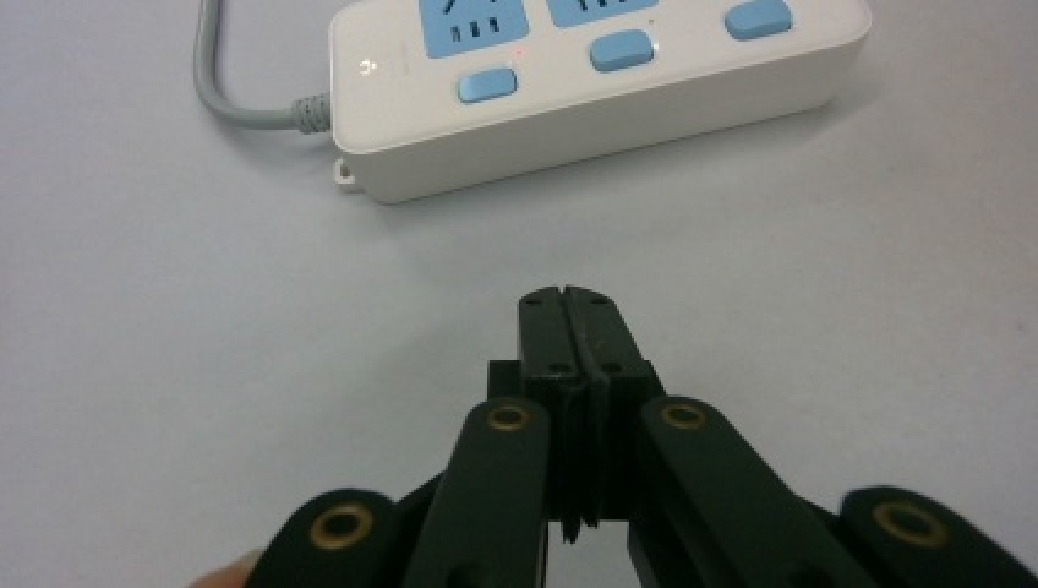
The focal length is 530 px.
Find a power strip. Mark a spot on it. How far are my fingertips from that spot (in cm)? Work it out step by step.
Where the fingertips would meet: at (567, 324), depth ≈ 11.2 cm
Power strip: at (490, 89), depth ≈ 16.1 cm
Ahead = object depth − fingertip depth = 16.1 − 11.2 = 4.9 cm
Right of the fingertips ≈ -1.8 cm
Down from the fingertips ≈ -6.9 cm
Total distance = √(ahead² + right² + down²) = √(4.9² + (-1.8)² + (-6.9)²) = 8.7 cm
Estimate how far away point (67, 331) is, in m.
0.180
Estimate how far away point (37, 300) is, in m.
0.187
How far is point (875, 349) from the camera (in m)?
0.144
